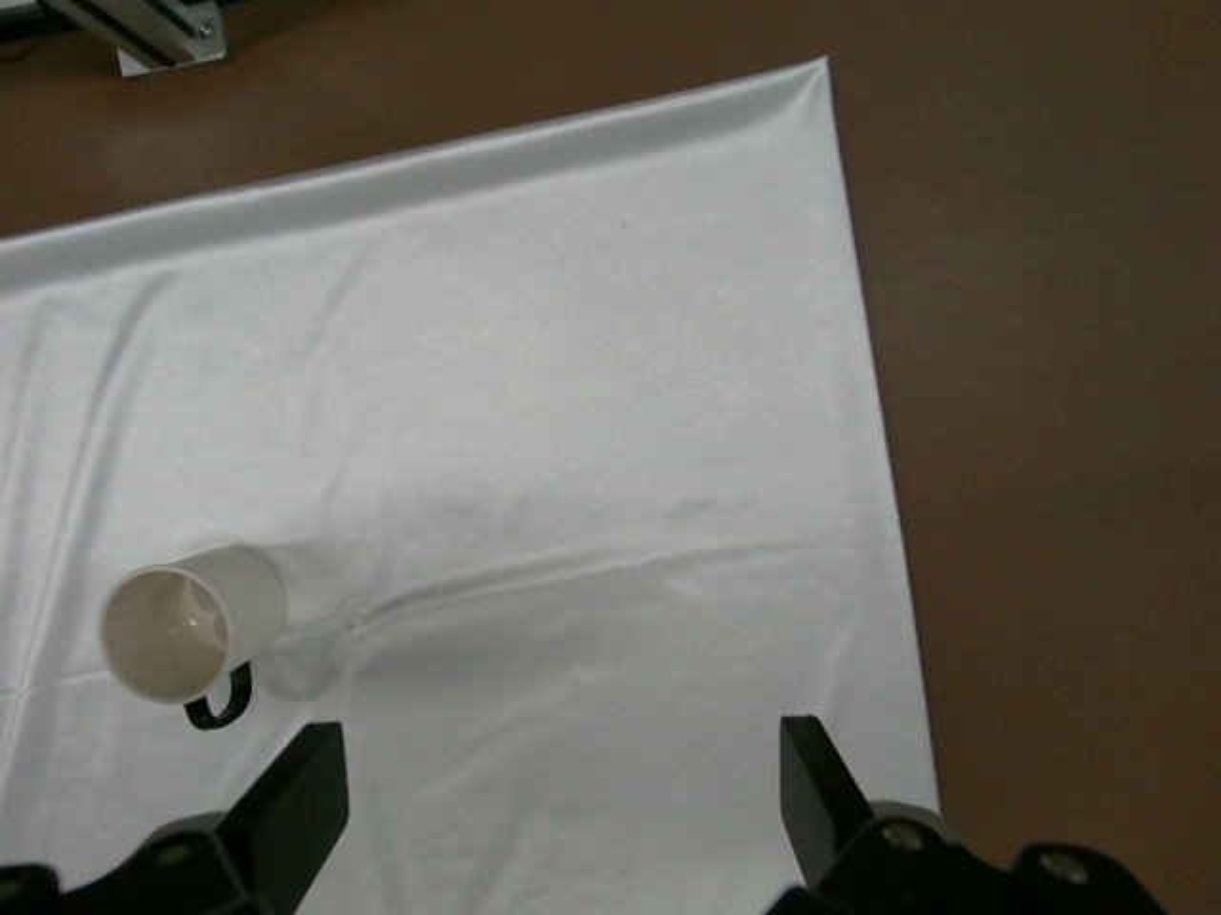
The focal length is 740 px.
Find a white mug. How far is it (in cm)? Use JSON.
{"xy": [184, 624], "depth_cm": 54.9}
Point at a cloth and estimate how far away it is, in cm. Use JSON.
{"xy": [527, 391], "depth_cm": 55.2}
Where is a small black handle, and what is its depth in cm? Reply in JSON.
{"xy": [201, 715], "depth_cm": 51.6}
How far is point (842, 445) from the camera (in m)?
0.543
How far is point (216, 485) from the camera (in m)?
0.570
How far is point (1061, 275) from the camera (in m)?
0.525
